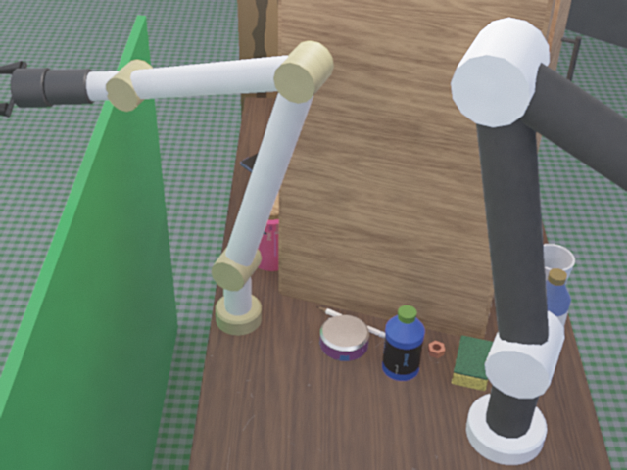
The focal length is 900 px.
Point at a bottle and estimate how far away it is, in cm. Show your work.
Pixel: (403, 345)
Opposite edges: (384, 341), (422, 345)
Size in pixels = √((422 - 384)² + (345 - 341)²) = 38 px
True size ≈ 6.2 cm
Distance = focal length × true size / size in pixels = 900 × 6.2 / 38 = 146.8 cm
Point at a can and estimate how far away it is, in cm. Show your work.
Pixel: (344, 338)
Opposite edges: (320, 338), (368, 338)
Size in pixels = 368 - 320 = 48 px
True size ≈ 8.2 cm
Distance = focal length × true size / size in pixels = 900 × 8.2 / 48 = 153.7 cm
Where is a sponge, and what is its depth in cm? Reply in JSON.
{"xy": [471, 362], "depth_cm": 151.3}
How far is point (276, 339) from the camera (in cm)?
159.0
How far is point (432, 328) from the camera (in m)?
1.613
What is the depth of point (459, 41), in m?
1.260
